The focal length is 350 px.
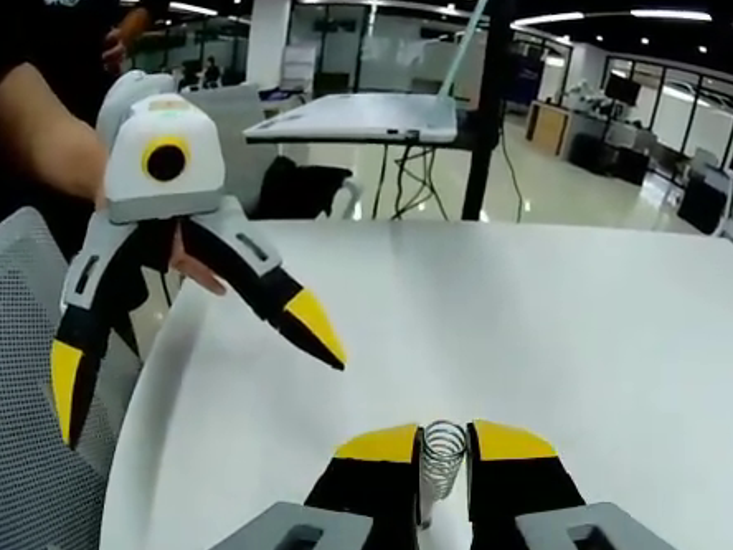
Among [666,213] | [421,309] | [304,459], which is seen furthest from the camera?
[666,213]

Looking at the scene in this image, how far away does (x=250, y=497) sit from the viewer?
0.18 m

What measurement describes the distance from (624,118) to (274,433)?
606.0cm

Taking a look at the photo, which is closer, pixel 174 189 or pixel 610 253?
pixel 174 189

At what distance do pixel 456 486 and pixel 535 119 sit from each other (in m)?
5.61

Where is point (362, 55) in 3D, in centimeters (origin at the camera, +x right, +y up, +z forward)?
(-22.1, 351.2, 485.8)

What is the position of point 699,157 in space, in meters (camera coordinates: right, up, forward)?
(4.585, 1.720, 3.039)

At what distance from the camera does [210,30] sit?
175.95 inches

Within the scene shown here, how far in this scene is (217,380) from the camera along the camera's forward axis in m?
0.26

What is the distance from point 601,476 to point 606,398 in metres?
0.08

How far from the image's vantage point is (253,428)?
0.22 m

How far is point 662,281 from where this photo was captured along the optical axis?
1.287ft

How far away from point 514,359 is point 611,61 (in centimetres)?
704.0

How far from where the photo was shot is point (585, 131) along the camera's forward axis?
397.6 centimetres

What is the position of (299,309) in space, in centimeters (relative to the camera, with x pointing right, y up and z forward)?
(-3.8, -1.9, 19.5)

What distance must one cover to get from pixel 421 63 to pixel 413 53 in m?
0.22

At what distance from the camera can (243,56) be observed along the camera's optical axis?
4831 millimetres

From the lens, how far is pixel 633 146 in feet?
12.80

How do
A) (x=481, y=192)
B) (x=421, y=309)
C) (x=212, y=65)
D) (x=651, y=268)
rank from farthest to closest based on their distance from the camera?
(x=212, y=65), (x=481, y=192), (x=651, y=268), (x=421, y=309)

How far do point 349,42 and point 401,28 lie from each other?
2.863 feet

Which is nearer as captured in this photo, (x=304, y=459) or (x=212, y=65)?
(x=304, y=459)

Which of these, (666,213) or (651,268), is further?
(666,213)

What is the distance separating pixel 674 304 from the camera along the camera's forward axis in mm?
343
